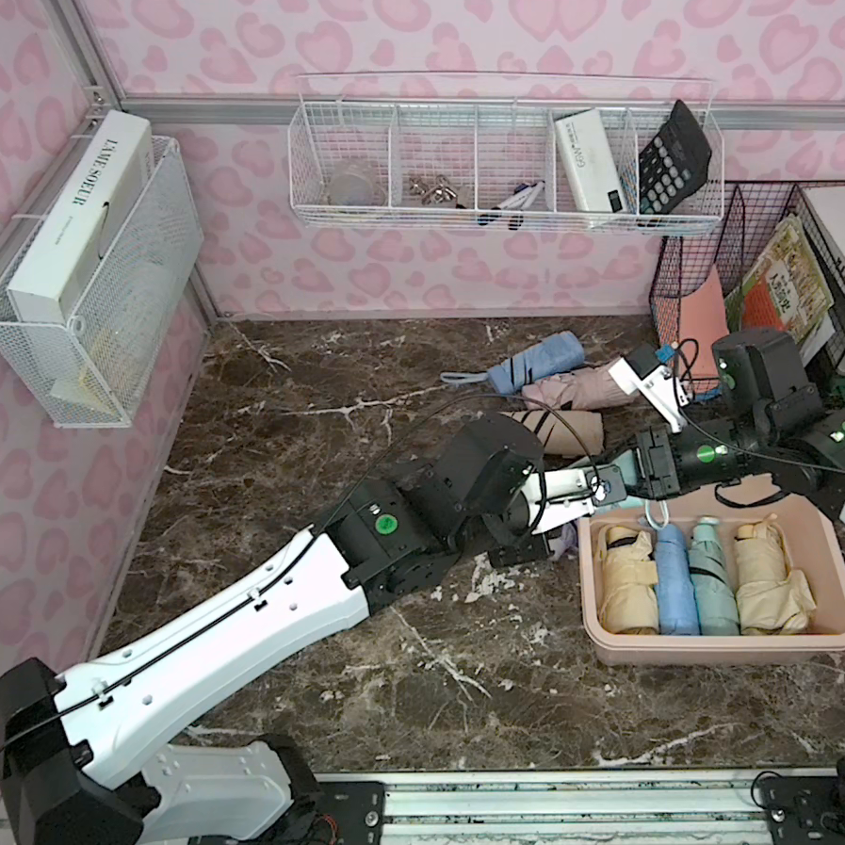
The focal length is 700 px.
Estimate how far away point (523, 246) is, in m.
1.168
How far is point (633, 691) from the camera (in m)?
0.836
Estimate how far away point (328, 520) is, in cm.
49.4
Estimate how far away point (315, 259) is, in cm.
118.9
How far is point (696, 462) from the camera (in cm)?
63.1
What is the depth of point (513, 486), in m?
0.537
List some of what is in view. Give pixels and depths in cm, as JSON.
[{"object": "black calculator", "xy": [672, 165], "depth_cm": 93.6}, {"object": "small white box", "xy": [588, 149], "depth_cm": 92.9}]
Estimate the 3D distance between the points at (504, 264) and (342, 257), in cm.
27.2
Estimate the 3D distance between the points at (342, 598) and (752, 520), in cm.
62.8
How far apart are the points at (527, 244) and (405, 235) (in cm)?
20.0
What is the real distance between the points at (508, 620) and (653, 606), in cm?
18.3
